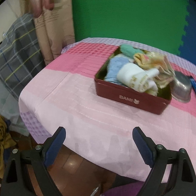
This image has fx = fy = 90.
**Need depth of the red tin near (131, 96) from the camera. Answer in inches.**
7.1 inches

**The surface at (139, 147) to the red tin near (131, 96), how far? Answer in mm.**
116 millimetres

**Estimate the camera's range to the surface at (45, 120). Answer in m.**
0.196 metres

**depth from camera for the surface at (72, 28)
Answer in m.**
0.505 metres

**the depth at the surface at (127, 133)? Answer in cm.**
16.3 centimetres

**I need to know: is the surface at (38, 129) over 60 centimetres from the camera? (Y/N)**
N

